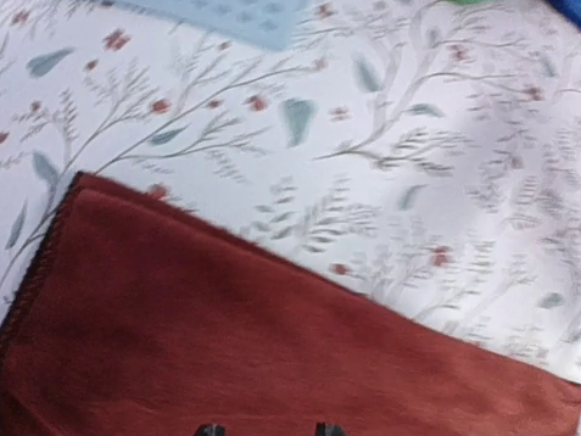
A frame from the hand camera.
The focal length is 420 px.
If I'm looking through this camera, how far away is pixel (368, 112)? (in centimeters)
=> 24.7
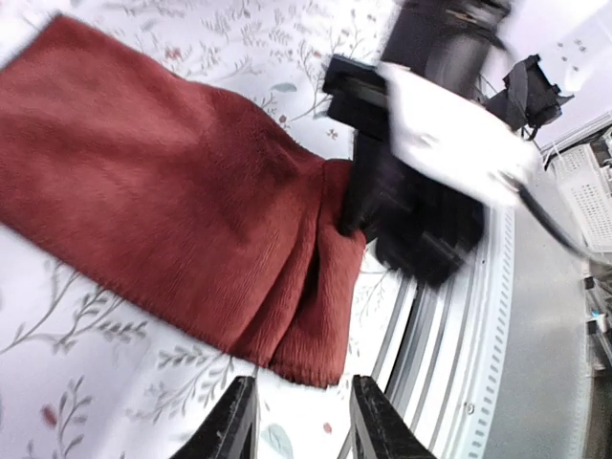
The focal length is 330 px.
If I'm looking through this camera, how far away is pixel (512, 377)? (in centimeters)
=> 27.9
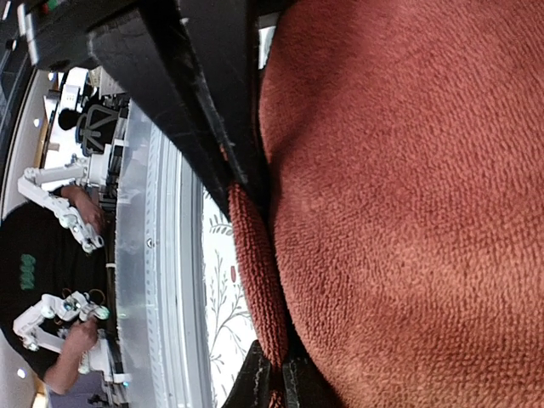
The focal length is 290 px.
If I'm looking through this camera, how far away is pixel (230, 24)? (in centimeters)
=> 6.2
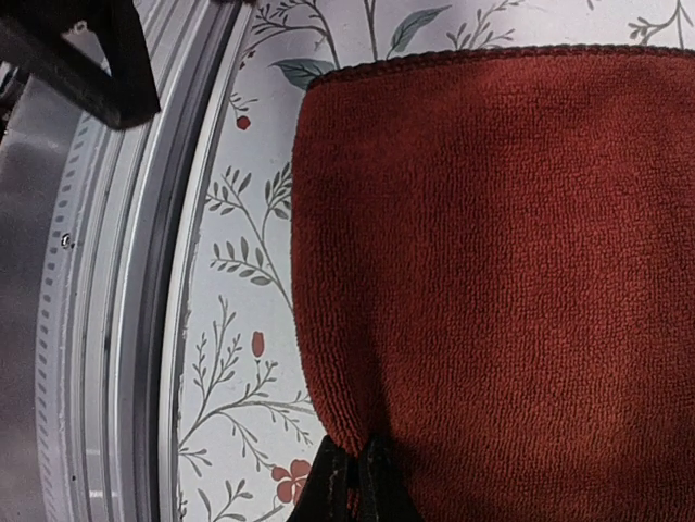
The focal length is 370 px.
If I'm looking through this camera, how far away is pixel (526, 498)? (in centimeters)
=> 7.3
